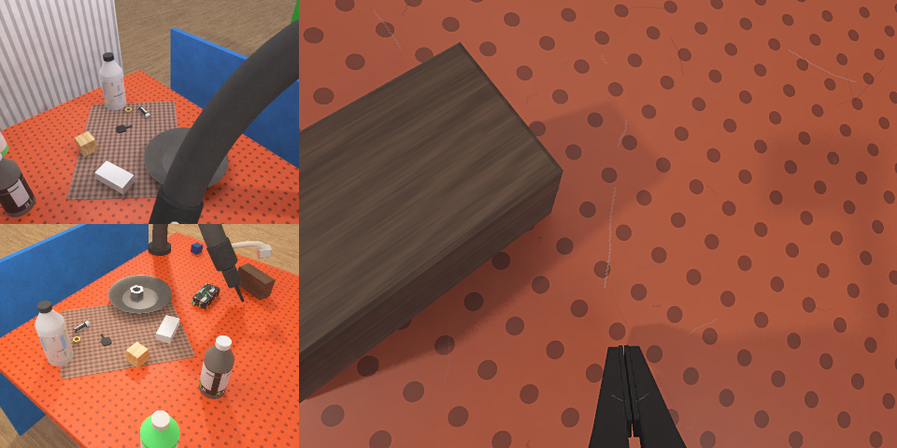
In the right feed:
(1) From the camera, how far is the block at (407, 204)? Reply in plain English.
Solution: Seen from the camera, the block at (407, 204) lies at a depth of 8.0 centimeters.
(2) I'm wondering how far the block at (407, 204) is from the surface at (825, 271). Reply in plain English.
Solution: Between the surface at (825, 271) and the block at (407, 204), the distance is 18.7 centimeters.
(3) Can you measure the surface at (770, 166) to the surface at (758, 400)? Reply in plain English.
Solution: A string stretched from the surface at (770, 166) to the surface at (758, 400) would measure 11.4 centimeters.
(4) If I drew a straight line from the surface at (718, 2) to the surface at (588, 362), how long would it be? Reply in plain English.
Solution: Going straight from the surface at (718, 2) to the surface at (588, 362) covers 19.7 centimeters.
